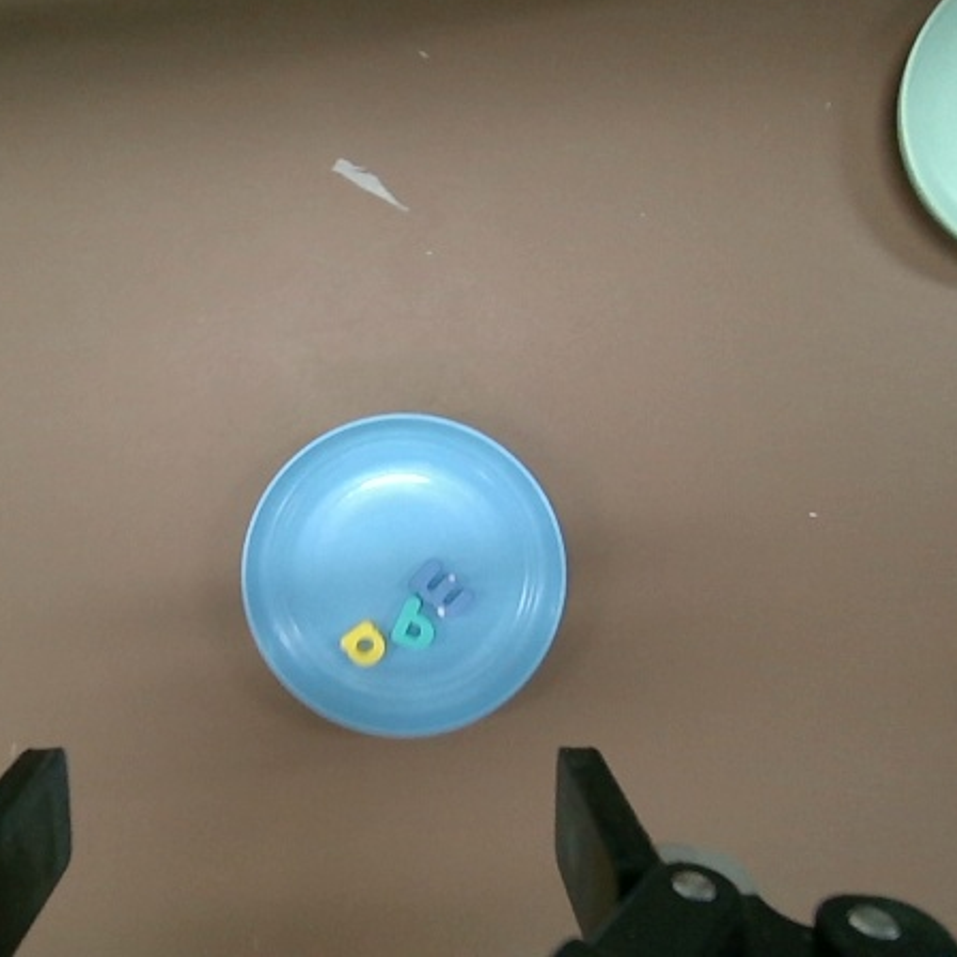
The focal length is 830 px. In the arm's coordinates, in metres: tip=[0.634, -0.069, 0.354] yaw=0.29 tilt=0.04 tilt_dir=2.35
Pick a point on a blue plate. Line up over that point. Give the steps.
Blue plate: at (387, 496)
Going straight down, the gripper lands at: (362, 519)
Error right in the picture ≈ 0.016 m
Error up in the picture ≈ 0.014 m
Picture right, in the arm's axes = (cos(yaw), sin(yaw)) = (cos(0.29), sin(0.29)) = (0.958, 0.286)
Picture up, in the arm's axes = (-sin(yaw), cos(yaw)) = (-0.286, 0.958)
Move = error right * picture right + error up * picture up = 0.016 * (0.958, 0.286) + 0.014 * (-0.286, 0.958) = (0.011, 0.018) m
Goal = tip + move = (0.634, -0.069) + (0.011, 0.018) = (0.645, -0.051) m
Length of the move = sqrt(0.011^2 + 0.018^2) = 0.021 m
Already lined up (within 0.02 m)? 0.021 >= 0.02, so no
